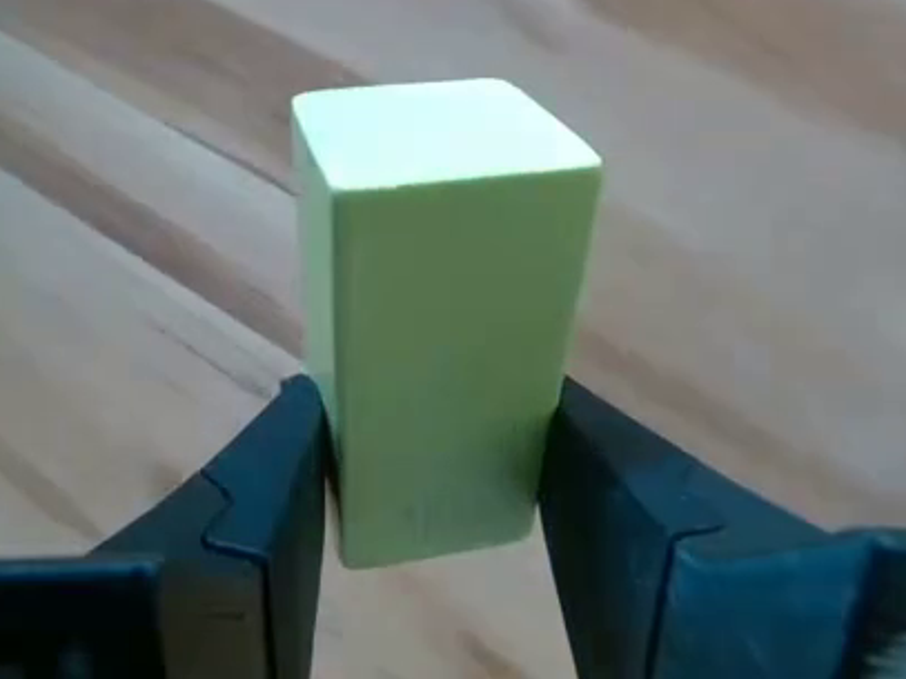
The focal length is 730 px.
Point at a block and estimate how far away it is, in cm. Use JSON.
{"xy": [448, 174], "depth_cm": 7.3}
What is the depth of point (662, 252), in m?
0.20
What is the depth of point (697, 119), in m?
0.20
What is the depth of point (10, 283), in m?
0.27
